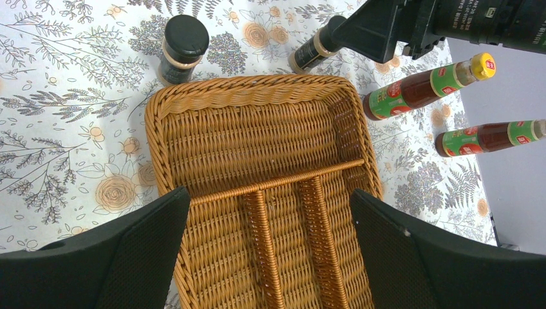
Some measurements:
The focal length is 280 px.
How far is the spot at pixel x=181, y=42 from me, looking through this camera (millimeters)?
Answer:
255mm
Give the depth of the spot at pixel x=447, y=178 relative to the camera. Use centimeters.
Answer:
58.3cm
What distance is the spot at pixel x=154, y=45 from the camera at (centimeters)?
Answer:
34.5cm
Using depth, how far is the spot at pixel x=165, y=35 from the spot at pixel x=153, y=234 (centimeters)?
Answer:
21.4cm
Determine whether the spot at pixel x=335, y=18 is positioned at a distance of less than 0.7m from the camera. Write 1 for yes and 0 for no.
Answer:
1
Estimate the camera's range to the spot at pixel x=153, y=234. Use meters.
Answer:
0.103m
